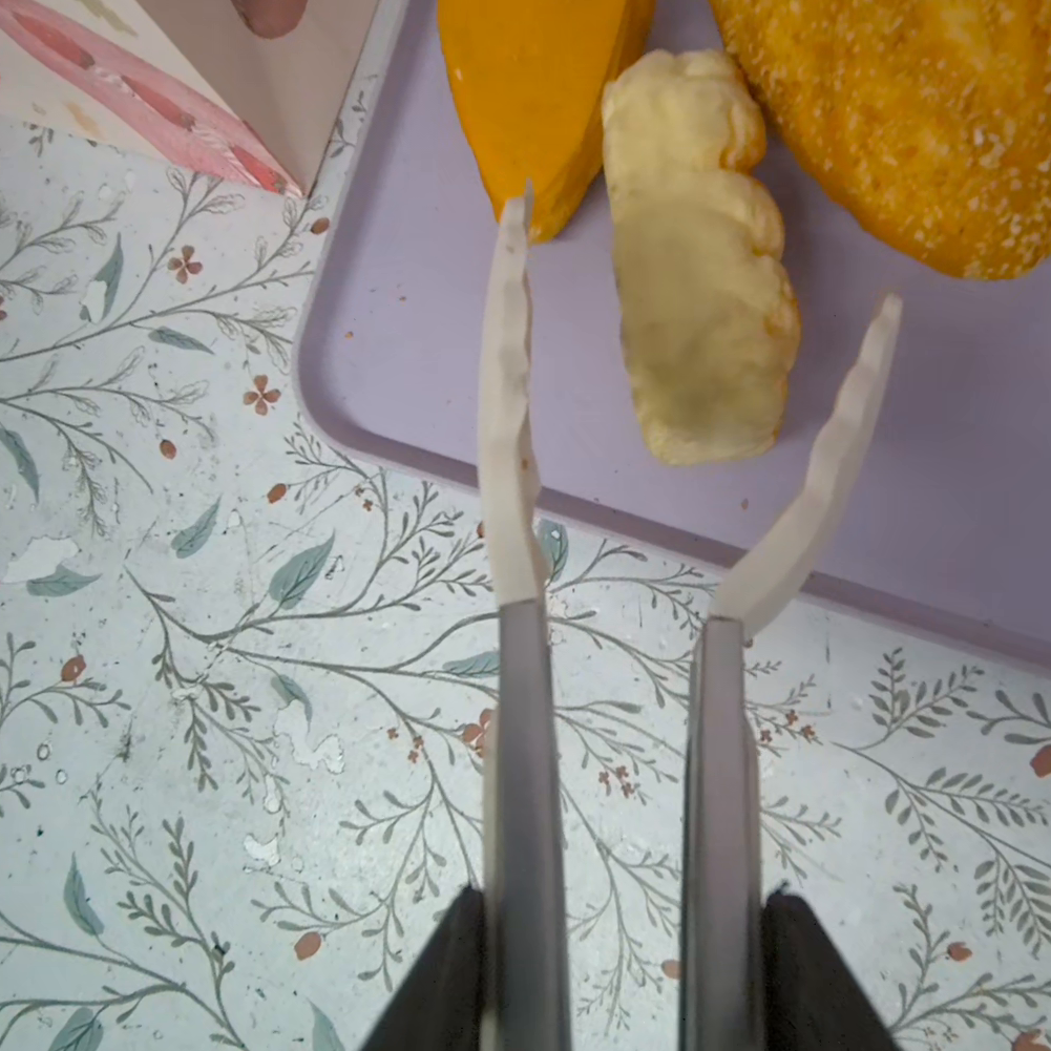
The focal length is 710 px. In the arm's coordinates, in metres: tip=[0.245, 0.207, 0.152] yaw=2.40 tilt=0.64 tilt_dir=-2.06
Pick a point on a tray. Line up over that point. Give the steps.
Tray: pixel (1050, 531)
Going straight down, the gripper lands at: (702, 766)
Gap right in the image ≈ 0.108 m
Gap up in the image ≈ 0.069 m
Image right, in the arm's axes = (cos(yaw), sin(yaw)) = (cos(2.40), sin(2.40)) = (-0.737, 0.675)
Image up, in the arm's axes = (-sin(yaw), cos(yaw)) = (-0.675, -0.737)
Move = gap right × image right + gap up × image up = 0.108 × (-0.737, 0.675) + 0.069 × (-0.675, -0.737) = (-0.126, 0.022) m
New position = tip + move = (0.245, 0.207) + (-0.126, 0.022) = (0.119, 0.229) m
Length of the move = √((-0.126)² + 0.022²) = 0.128 m
Lined up already (within 0.02 m)? 0.128 ≥ 0.02, so no
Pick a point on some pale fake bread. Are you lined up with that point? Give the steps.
Pale fake bread: pixel (699, 356)
Going straight down, the gripper lands at: (702, 766)
Gap right in the image ≈ 0.005 m
Gap up in the image ≈ 0.106 m
Image right, in the arm's axes = (cos(yaw), sin(yaw)) = (cos(2.40), sin(2.40)) = (-0.737, 0.675)
Image up, in the arm's axes = (-sin(yaw), cos(yaw)) = (-0.675, -0.737)
Move = gap right × image right + gap up × image up = 0.005 × (-0.737, 0.675) + 0.106 × (-0.675, -0.737) = (-0.075, -0.075) m
New position = tip + move = (0.245, 0.207) + (-0.075, -0.075) = (0.170, 0.132) m
Length of the move = √((-0.075)² + (-0.075)²) = 0.106 m
Lined up (within 0.02 m)? 0.106 ≥ 0.02, so no
